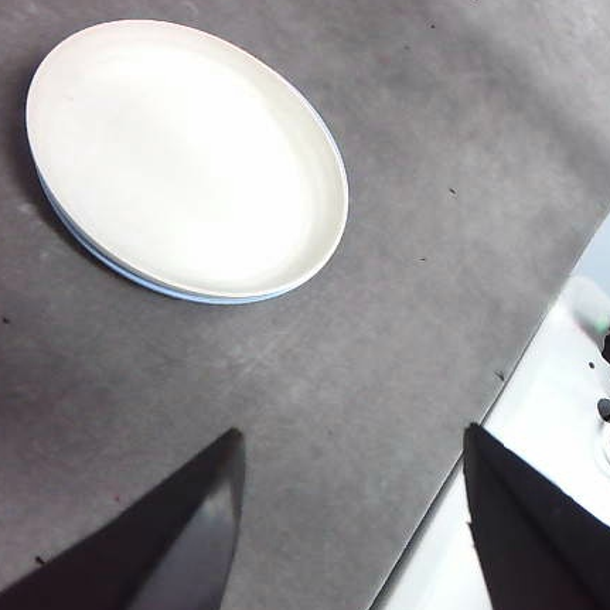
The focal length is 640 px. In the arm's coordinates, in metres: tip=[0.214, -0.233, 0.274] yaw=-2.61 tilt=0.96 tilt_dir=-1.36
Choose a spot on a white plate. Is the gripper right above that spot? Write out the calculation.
White plate: pixel (190, 166)
Going straight down, the gripper lands at: (156, 586)
Gap right in the image ≈ -0.019 m, ignoring height (the point only appears right of the landing spot because of the viewpoint)
Gap up in the image ≈ 0.250 m
Image right, in the arm's axes = (cos(yaw), sin(yaw)) = (cos(-2.61), sin(-2.61)) = (-0.862, -0.507)
Image up, in the arm's axes = (-sin(yaw), cos(yaw)) = (0.507, -0.862)
Move = gap right · image right + gap up · image up = -0.019 · (-0.862, -0.507) + 0.250 · (0.507, -0.862) = (0.143, -0.206) m
New position = tip + move = (0.214, -0.233) + (0.143, -0.206) = (0.357, -0.439) m
Distance to move = √(0.143² + (-0.206)²) = 0.251 m
Lined up (within 0.02 m)? 0.251 ≥ 0.02, so no
